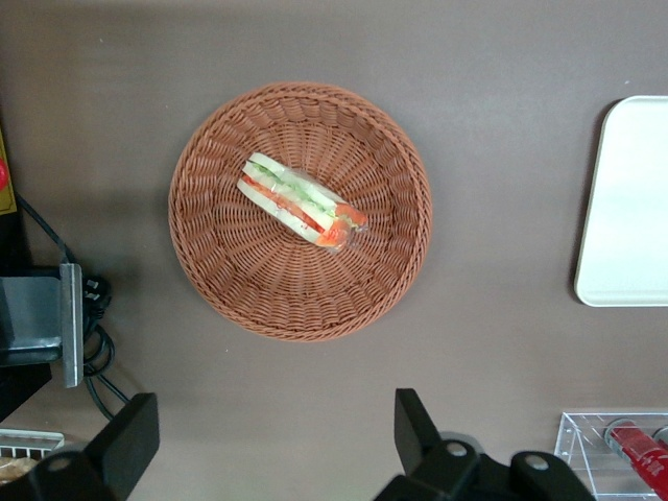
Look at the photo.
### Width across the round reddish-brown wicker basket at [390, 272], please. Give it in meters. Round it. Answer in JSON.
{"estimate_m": 0.30}

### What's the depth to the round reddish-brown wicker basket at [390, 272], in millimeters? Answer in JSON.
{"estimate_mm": 498}

